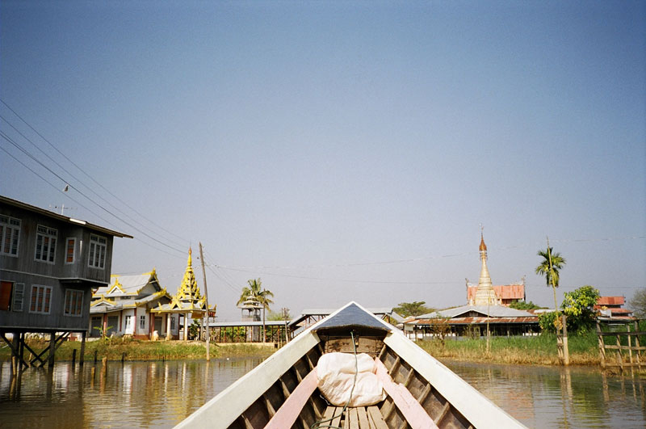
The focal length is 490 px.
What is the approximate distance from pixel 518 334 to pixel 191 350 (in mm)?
30114

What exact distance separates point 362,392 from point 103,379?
20674 millimetres

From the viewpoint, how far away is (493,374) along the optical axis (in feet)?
80.2

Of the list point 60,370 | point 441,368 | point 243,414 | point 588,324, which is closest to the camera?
point 243,414

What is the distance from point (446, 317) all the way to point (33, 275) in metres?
36.8

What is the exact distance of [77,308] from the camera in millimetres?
25719

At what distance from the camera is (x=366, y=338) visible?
682 centimetres

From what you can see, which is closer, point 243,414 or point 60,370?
point 243,414

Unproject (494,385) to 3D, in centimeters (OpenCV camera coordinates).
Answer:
(666, 665, 1919)

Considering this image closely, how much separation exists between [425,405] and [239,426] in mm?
2023

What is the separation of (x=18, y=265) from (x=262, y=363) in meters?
21.2

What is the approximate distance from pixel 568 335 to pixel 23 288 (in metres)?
32.0

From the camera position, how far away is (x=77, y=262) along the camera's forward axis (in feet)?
79.5

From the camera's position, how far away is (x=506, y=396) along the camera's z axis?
16.1m

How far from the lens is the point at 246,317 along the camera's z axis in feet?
208

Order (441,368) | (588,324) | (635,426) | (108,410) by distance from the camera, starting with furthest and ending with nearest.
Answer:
1. (588,324)
2. (108,410)
3. (635,426)
4. (441,368)

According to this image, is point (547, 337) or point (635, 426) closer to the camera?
point (635, 426)

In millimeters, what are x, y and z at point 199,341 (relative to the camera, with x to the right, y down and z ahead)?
(-11919, 12191, 47531)

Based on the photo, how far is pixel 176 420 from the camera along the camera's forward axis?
11797mm

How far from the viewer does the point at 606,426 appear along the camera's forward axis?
36.9 feet

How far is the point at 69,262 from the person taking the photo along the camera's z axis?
24266mm

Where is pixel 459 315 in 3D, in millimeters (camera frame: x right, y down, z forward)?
(13867, 10287, 50375)

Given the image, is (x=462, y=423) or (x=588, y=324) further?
(x=588, y=324)
